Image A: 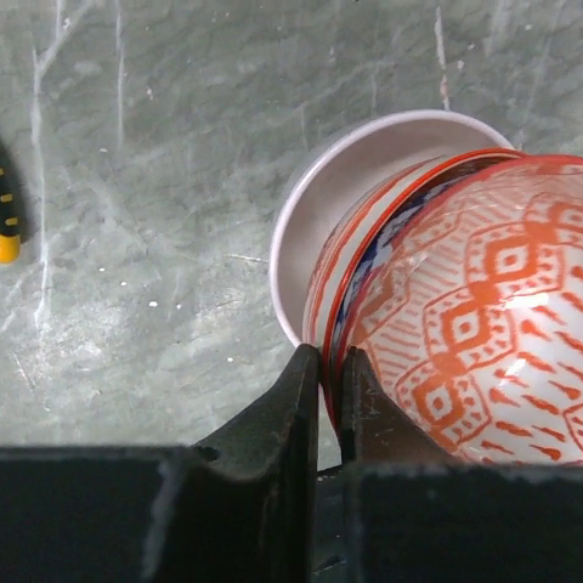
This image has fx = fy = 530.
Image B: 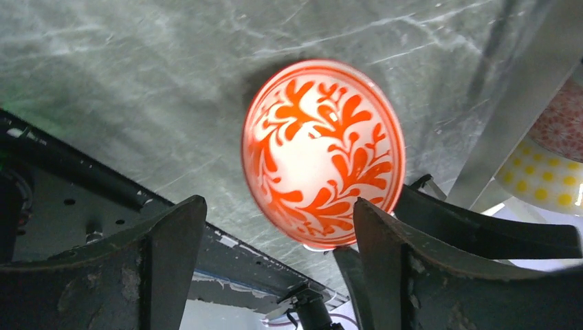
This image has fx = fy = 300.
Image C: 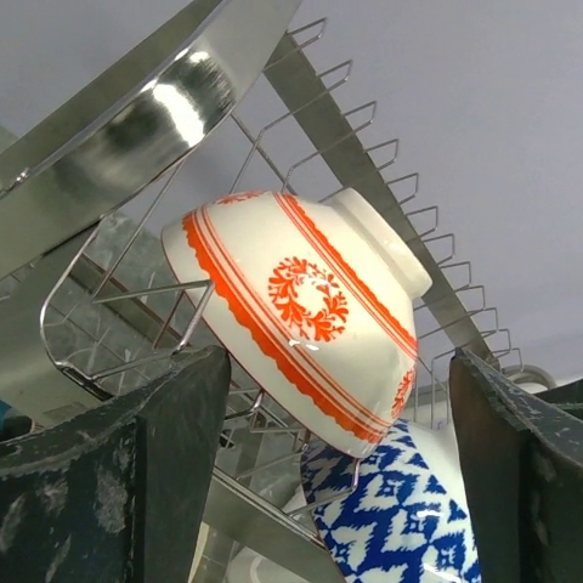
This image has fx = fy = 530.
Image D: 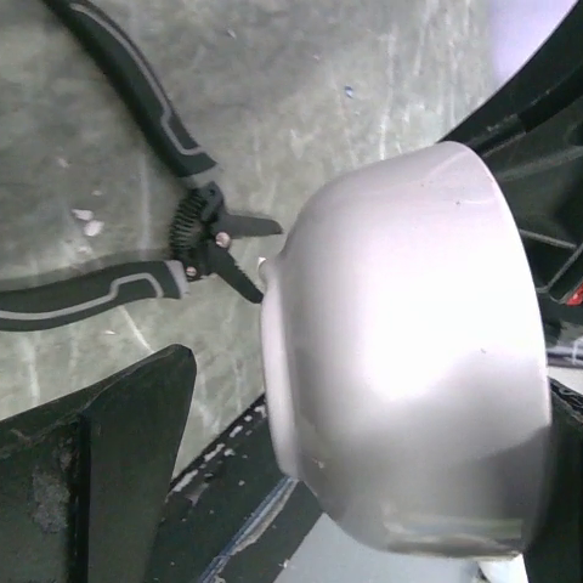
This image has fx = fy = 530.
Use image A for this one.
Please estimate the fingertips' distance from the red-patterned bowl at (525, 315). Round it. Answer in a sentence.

The red-patterned bowl at (525, 315) is located 7 cm from the end effector's fingertips.

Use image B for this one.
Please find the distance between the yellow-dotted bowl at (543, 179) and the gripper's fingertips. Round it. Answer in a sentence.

The gap between the jaw tips and the yellow-dotted bowl at (543, 179) is about 26 cm.

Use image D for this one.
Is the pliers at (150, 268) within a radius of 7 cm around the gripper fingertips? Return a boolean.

False

